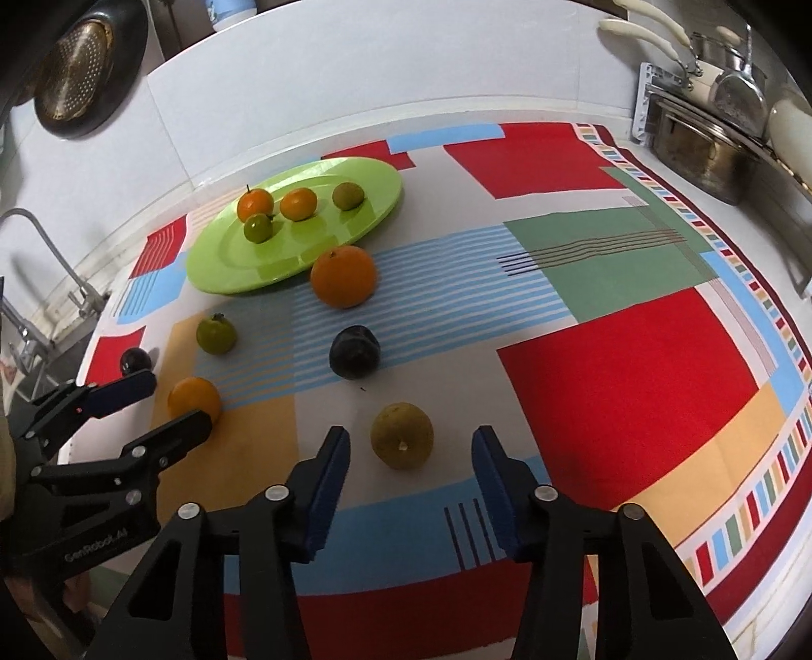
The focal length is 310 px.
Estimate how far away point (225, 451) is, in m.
0.147
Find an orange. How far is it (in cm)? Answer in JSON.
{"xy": [345, 273], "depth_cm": 17.2}
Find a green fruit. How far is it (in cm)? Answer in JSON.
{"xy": [215, 333], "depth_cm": 17.2}
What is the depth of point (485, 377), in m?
0.154
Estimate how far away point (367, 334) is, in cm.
15.4
